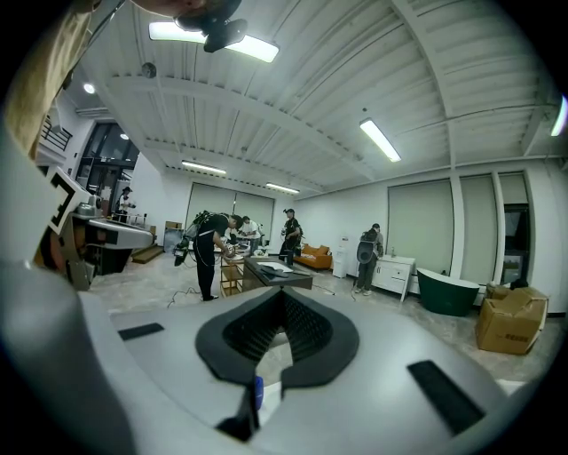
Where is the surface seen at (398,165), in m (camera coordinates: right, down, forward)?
(2.639, -1.273, 2.367)

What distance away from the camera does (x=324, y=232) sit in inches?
180.10

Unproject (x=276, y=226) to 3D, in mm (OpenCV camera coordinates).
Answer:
(-311, 207, 5845)

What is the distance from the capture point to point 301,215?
5.795 metres

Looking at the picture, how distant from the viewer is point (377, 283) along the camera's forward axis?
237.2 centimetres

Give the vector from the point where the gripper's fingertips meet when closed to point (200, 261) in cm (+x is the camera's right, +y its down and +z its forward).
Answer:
(-106.3, 46.5, 141.3)

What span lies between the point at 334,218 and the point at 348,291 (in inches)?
96.10

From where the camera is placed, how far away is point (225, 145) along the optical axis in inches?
102.49

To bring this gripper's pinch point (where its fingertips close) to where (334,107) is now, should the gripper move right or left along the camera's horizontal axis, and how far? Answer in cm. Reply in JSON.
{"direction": "right", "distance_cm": 70.7}

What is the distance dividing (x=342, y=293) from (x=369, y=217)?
7.011ft

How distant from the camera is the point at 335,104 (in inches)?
54.69

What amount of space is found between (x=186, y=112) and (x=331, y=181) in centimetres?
406.8

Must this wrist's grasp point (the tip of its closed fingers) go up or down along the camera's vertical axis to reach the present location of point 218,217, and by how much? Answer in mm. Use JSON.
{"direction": "up", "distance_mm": 106}

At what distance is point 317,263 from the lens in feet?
12.795

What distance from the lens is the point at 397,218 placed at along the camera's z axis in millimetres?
2668

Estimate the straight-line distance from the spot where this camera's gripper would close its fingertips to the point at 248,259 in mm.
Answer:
1609

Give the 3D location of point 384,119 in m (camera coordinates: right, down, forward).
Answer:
(1.477, -1.487, 1.385)

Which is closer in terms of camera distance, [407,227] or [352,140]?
[352,140]

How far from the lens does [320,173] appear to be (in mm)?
3625

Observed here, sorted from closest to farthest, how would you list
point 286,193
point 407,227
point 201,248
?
point 201,248, point 407,227, point 286,193

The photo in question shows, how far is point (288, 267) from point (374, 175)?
3.237 meters

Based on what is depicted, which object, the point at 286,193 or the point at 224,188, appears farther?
the point at 286,193

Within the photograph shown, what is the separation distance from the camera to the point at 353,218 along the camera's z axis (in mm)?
3683

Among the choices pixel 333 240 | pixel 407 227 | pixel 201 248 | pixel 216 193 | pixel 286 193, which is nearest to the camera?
pixel 201 248

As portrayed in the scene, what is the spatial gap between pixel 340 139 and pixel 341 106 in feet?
2.398

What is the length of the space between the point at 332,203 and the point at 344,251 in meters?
1.737

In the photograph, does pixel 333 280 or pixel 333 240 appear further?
pixel 333 240
